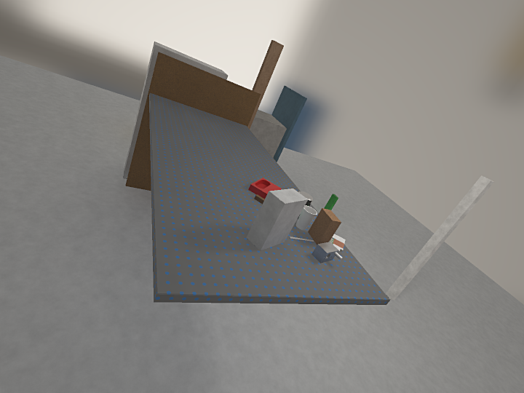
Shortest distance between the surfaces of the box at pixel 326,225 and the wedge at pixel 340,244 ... 0.021m
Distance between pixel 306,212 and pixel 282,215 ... 0.295m
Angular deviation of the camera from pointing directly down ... 67 degrees
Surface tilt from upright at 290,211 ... 0 degrees
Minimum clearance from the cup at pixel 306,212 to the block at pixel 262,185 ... 0.169m
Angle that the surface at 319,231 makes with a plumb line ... 0 degrees
